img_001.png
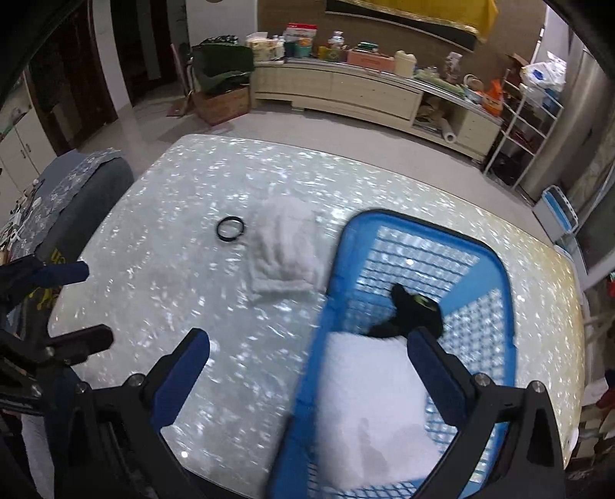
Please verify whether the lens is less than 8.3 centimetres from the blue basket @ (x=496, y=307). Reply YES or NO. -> NO
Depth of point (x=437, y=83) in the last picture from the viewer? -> Estimated at 96.5 centimetres.
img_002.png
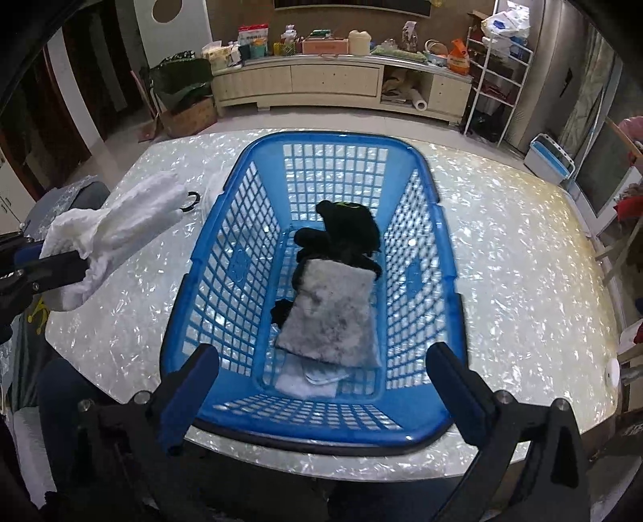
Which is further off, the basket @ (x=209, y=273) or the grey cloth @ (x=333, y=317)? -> My answer is the grey cloth.
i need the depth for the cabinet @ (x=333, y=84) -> 121.4 centimetres, roughly.
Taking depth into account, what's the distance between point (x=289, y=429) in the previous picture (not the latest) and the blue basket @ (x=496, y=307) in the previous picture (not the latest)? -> Around 21.5 centimetres.
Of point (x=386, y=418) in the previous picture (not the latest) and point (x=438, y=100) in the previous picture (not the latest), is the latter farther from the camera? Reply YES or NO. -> YES
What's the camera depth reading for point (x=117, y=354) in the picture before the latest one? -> The camera is 23.2 centimetres from point (x=117, y=354) in the picture before the latest one.
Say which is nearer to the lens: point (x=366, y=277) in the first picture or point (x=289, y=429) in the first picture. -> The nearer one is point (x=289, y=429) in the first picture.
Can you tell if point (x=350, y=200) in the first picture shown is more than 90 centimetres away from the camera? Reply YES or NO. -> NO
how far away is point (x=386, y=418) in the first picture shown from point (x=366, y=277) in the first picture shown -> ~16.2 centimetres
